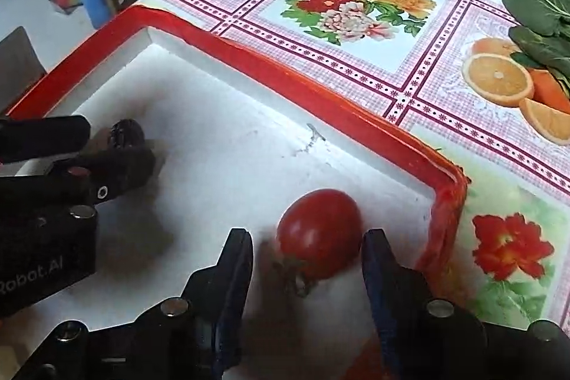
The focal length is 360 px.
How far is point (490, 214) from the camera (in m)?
0.145
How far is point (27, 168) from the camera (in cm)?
16.2
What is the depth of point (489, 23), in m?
0.219
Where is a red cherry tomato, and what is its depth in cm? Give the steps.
Pixel: (320, 230)
Edge pixels: (279, 247), (361, 221)
Span in the image = √((361 - 279)² + (247 - 221)²) = 86 px
Physical span ≈ 3.0 cm
Distance = focal length · physical span / span in the image = 360 · 3.0 / 86 = 12.6 cm
